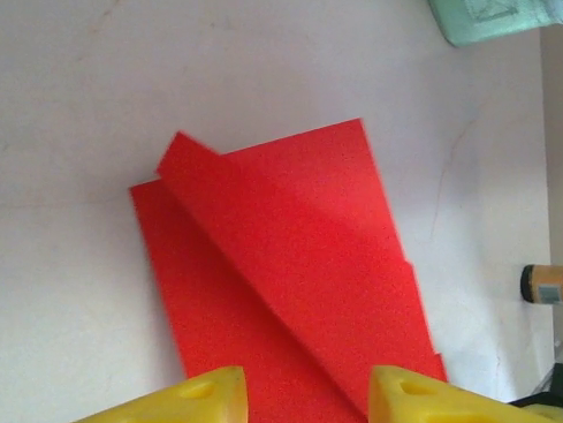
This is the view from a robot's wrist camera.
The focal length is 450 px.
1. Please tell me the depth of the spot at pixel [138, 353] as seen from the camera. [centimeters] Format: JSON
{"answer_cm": 18}
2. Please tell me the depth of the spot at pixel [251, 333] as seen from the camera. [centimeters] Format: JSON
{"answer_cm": 17}
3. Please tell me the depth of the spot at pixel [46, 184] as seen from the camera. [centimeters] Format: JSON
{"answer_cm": 16}
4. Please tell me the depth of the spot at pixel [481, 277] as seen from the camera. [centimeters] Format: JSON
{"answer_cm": 42}
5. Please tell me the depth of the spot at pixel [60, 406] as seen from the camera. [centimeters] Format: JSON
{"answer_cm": 16}
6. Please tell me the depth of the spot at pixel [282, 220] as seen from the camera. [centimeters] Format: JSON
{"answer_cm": 16}
